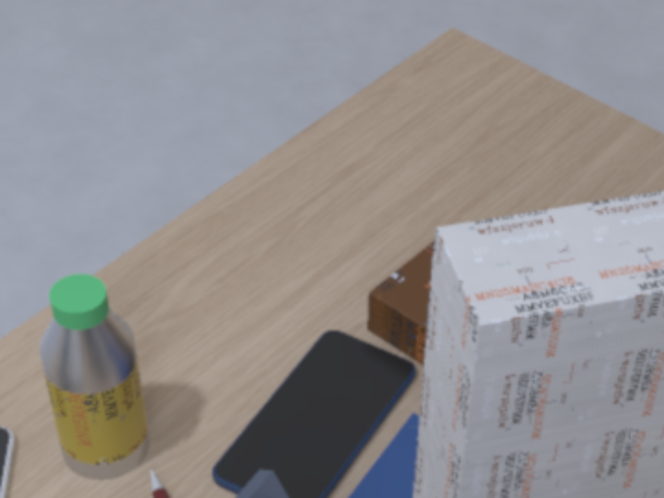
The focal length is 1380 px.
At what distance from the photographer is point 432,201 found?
101.8 centimetres

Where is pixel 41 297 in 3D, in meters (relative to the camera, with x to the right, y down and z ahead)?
(-0.377, 0.065, 1.847)

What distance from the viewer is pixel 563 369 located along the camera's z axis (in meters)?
0.55

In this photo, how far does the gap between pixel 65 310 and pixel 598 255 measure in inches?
12.66

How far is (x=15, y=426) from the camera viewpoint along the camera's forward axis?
0.86 meters

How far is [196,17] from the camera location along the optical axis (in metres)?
2.32

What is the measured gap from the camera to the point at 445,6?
2361 mm

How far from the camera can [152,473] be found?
827 millimetres

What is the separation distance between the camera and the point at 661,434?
601mm

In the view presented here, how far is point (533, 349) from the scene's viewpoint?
537mm

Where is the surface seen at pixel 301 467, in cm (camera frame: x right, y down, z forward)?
(-1.8, 13.1, 82.7)
